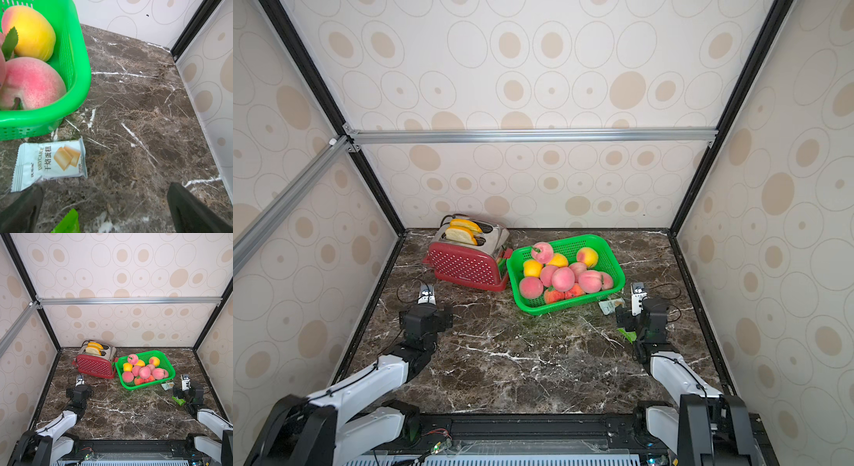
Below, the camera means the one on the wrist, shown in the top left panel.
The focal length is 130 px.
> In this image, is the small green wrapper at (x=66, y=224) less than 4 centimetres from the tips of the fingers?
No
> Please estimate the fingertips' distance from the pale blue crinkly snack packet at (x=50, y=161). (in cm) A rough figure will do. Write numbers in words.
Ten centimetres
